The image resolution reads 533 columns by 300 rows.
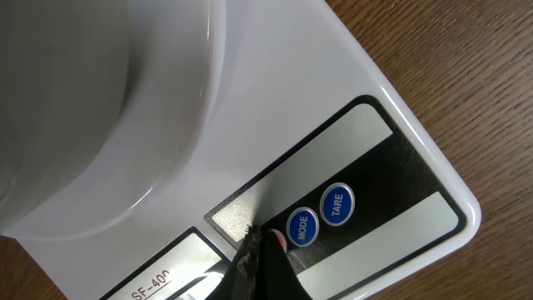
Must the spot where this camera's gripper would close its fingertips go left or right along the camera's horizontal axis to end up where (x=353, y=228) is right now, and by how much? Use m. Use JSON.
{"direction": "right", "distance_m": 0.030}

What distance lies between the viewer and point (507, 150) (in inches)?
3.64

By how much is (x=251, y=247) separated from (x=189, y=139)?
0.121ft

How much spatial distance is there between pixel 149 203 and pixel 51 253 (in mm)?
56

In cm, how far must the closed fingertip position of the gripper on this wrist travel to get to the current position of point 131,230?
5.1

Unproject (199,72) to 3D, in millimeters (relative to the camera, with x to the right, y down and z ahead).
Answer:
(-19, -22, 75)

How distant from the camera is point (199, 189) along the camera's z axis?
0.305 feet

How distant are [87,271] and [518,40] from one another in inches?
7.06

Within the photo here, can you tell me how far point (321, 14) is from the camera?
0.245ft

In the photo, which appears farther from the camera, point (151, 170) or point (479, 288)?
point (479, 288)

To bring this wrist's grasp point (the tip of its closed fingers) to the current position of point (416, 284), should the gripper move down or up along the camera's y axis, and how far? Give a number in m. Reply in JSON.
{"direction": "down", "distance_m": 0.020}

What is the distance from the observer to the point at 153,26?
0.073 metres

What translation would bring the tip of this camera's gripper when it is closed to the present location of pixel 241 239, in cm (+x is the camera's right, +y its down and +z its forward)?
(-0.8, -0.2, 0.2)

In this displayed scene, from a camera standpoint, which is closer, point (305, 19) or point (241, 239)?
point (305, 19)

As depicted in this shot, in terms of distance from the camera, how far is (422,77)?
9.3 cm

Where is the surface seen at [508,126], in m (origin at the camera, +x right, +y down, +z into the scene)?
(0.082, -0.008, 0.091)

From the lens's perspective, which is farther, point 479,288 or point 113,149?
point 479,288

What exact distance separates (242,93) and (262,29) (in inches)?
0.76

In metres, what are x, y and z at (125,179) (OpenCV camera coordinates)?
(-0.044, 0.009, 0.084)

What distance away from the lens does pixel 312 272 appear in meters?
0.097

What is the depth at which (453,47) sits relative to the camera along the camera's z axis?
0.294 feet

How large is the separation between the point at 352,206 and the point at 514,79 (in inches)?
2.67

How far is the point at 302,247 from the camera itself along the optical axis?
3.73 inches

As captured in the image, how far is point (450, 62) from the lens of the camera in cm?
9.1

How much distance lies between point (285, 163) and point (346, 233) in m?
0.032
